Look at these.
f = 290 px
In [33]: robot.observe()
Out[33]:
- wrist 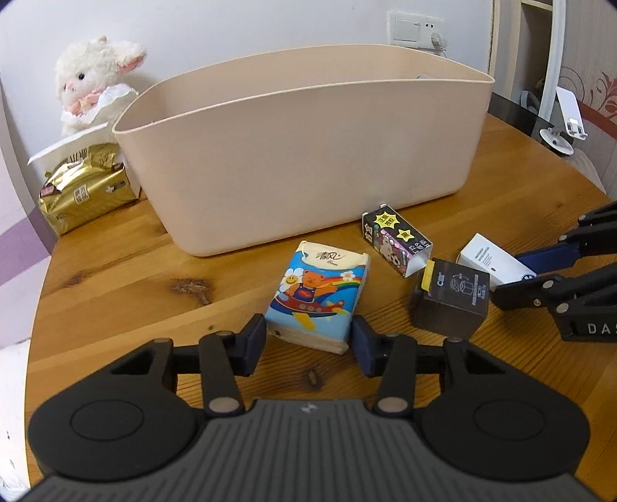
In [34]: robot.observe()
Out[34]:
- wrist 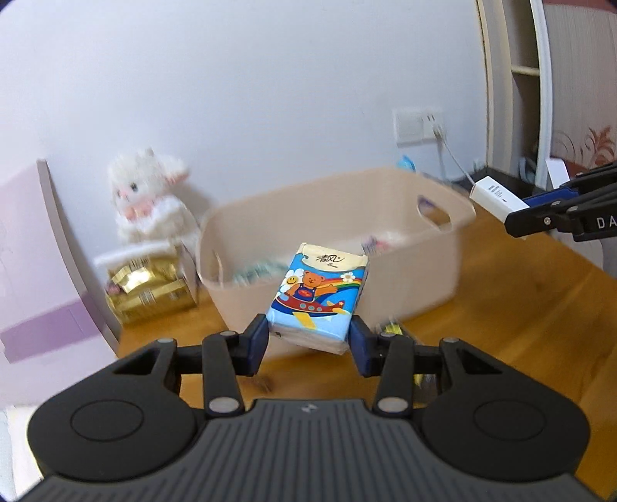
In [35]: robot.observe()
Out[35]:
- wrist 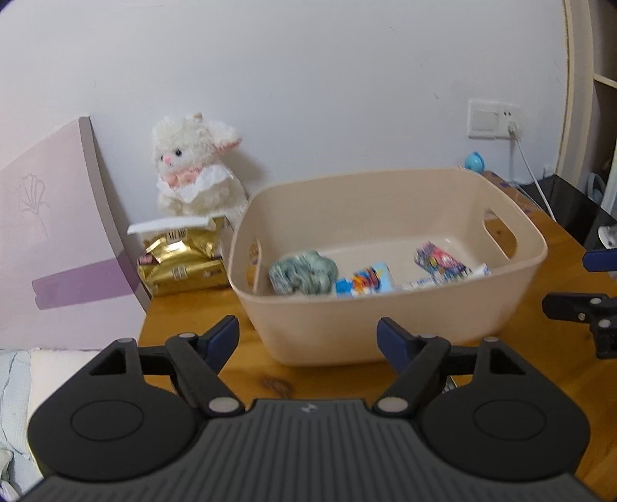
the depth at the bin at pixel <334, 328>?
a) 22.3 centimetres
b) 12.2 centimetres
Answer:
a)
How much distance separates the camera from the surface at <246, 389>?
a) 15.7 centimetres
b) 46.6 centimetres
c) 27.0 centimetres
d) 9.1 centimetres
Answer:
c)
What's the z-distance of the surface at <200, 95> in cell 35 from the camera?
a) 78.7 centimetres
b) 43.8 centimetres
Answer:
b)
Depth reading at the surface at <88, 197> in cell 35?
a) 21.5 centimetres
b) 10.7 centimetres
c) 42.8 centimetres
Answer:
c)
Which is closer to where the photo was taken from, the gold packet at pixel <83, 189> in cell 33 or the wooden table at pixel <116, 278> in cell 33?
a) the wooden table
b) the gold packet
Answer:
a)
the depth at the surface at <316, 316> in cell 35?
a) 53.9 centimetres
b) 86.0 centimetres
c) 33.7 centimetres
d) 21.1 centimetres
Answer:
d)
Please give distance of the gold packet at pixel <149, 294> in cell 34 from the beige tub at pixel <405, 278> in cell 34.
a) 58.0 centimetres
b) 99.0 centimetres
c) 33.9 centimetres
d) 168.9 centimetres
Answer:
c)
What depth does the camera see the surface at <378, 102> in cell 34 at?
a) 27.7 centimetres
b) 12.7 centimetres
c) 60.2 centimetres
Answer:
c)
